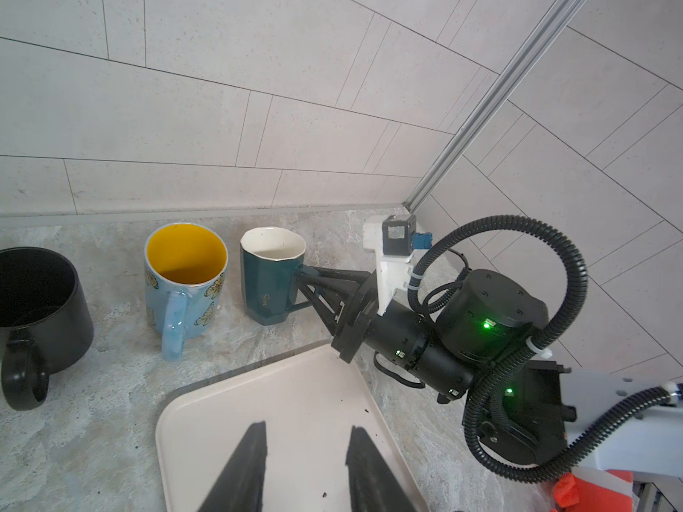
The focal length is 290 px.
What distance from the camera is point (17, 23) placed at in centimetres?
24.8

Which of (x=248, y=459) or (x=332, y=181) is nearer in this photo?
(x=248, y=459)

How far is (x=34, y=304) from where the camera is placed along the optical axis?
0.869ft

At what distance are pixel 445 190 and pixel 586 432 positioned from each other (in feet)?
2.226

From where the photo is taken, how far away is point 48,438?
0.226m

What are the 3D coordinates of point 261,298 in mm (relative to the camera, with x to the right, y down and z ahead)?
(-104, 51, 353)

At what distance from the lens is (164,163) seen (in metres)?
0.420

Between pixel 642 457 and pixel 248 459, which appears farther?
pixel 642 457

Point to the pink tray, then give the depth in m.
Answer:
(300, 390), 0.372 m

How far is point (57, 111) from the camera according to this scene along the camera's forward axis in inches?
12.06

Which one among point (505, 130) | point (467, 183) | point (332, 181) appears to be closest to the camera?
point (332, 181)

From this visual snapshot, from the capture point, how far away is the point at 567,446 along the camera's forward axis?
245 mm

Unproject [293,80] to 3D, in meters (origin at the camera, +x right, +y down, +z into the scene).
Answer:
(-0.079, -0.250, 0.448)

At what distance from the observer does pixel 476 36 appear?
586 mm

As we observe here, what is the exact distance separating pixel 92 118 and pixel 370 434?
525 millimetres

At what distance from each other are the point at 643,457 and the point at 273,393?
0.332 meters

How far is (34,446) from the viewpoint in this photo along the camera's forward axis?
0.218 metres

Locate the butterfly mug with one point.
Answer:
(185,283)

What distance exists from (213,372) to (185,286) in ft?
0.425

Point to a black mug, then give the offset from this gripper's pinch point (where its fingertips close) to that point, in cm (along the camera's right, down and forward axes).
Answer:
[20, 301], offset (-31.4, -1.4, 15.9)
